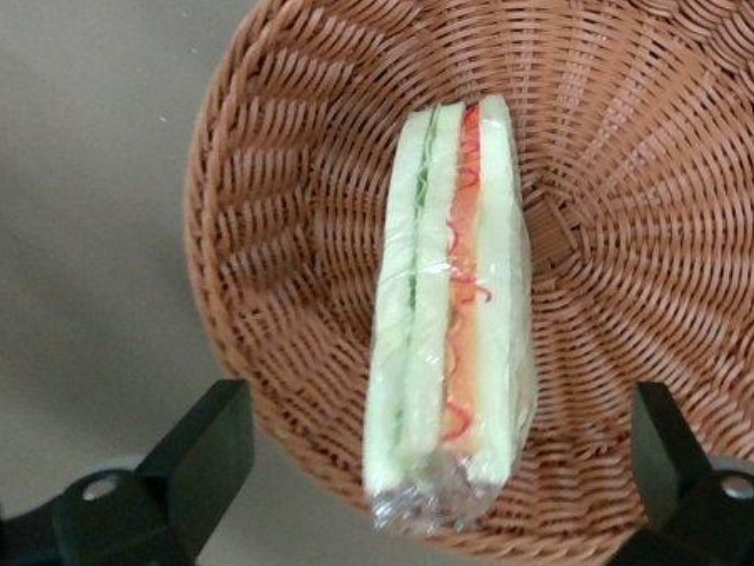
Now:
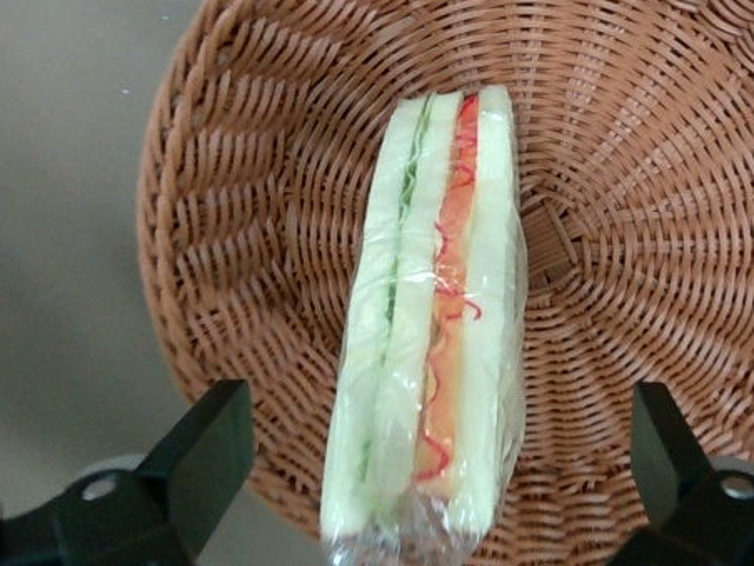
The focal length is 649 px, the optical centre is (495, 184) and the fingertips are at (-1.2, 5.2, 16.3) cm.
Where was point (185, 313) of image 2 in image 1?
[232, 313]
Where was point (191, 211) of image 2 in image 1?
[230, 222]
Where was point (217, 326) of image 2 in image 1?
[260, 324]
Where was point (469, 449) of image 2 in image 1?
[487, 412]
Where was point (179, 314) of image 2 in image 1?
[226, 315]
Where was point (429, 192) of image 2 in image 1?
[440, 194]
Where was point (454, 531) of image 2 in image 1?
[477, 482]
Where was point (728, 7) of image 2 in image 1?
[696, 12]
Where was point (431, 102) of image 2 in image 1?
[437, 113]
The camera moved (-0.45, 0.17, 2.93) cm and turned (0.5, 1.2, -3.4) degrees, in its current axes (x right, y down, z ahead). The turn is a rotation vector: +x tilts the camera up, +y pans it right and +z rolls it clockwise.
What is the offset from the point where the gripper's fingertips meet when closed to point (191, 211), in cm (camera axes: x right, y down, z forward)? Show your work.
Match in image 1: (230, 222)
Lens distortion: small
Corrected for the turn = (230, 222) rotated by (-0.5, -1.2, 3.4) degrees = (212, 212)
Parallax in x = 212 - 191 = 21 px
Pixels from centre = 212 - 495 = -283 px
Depth = (focal length * move right - pixels from centre * move ahead) / parallax = (649 * (-0.45) - (-283) * 2.93) / 21 = (-292.05 - (-829.19)) / 21 = 537.14 / 21 = 25.6 cm
Right of the camera = (x - centre x) * depth / focal length = (191 - 495) * 25.6 / 649 = -12.0 cm
Down from the camera = (y - centre y) * depth / focal length = (211 - 184) * 25.6 / 649 = 1.1 cm
Offset = (right, down, depth) - fingertips = (-12.0, 1.1, 25.6) - (-1.2, 5.2, 16.3) = (-10.8, -4.1, 9.3) cm
Between the fingers? no
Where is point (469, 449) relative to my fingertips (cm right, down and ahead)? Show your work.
Match in image 1: (487, 412)
Lens distortion: small
Corrected for the turn = (487, 412) rotated by (-0.5, -1.2, 3.4) degrees = (460, 417)
Parallax in y = 417 - 449 = -32 px
Pixels from centre = 417 - 184 = 233 px
Depth = (focal length * move down - pixels from centre * move ahead) / parallax = (649 * 0.17 - 233 * 2.93) / (-32) = (110.33 - 682.69) / (-32) = -572.36 / (-32) = 17.9 cm
Right of the camera = (x - centre x) * depth / focal length = (469 - 495) * 17.9 / 649 = -0.7 cm
Down from the camera = (y - centre y) * depth / focal length = (449 - 184) * 17.9 / 649 = 7.3 cm
Offset = (right, down, depth) - fingertips = (-0.7, 7.3, 17.9) - (-1.2, 5.2, 16.3) = (0.5, 2.1, 1.6) cm
Between the fingers? no
